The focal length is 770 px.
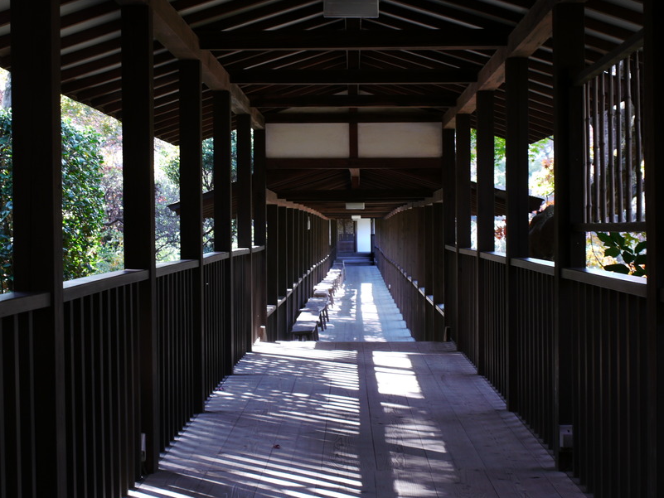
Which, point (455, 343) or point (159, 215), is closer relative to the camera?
point (455, 343)

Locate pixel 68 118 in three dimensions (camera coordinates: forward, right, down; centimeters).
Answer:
(2496, -845, -421)

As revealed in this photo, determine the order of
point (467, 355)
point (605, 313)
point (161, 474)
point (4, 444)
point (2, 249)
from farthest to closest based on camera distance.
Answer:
point (2, 249) → point (467, 355) → point (161, 474) → point (605, 313) → point (4, 444)

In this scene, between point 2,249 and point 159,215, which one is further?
point 159,215

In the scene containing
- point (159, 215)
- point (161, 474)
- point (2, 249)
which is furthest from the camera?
point (159, 215)

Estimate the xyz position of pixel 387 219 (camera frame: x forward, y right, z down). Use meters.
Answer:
(27.96, 2.03, -1.06)

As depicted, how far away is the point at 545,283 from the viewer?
4310 millimetres

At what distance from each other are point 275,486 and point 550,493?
4.19 ft

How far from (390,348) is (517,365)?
3179mm

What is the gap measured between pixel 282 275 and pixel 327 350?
5190mm

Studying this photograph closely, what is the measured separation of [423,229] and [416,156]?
3.58 metres

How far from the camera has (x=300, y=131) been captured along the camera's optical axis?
9.52 m

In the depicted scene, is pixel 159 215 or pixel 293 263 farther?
pixel 159 215

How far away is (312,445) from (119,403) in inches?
49.8

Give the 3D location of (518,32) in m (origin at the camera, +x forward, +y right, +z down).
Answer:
(4.84, 1.20, -1.39)

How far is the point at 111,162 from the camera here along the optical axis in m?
27.9

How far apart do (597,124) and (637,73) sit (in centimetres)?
63

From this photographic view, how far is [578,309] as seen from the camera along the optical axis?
367cm

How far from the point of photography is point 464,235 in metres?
7.68

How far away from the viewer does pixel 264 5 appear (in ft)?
18.2

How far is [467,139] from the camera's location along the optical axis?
301 inches

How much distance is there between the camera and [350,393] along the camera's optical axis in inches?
228

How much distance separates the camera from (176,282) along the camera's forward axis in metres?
4.66
